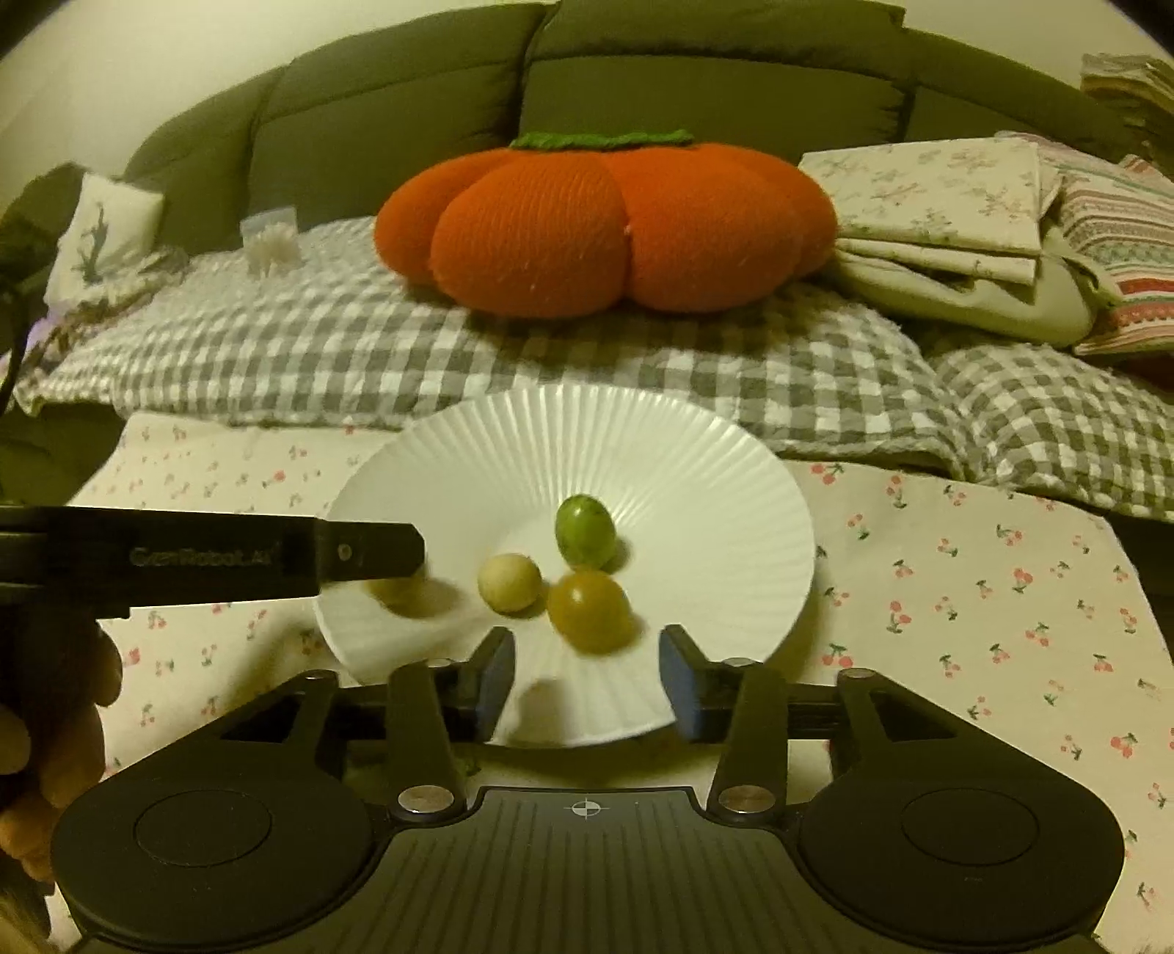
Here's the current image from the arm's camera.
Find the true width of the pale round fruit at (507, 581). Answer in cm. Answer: 2.7 cm
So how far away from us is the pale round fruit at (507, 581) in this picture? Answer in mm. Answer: 218 mm
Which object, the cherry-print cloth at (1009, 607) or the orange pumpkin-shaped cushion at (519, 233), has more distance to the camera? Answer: the orange pumpkin-shaped cushion
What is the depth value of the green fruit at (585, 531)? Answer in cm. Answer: 23.1 cm
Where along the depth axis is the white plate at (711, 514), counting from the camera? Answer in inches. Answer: 9.7 in
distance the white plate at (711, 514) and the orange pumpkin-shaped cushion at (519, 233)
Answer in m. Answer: 0.187 m
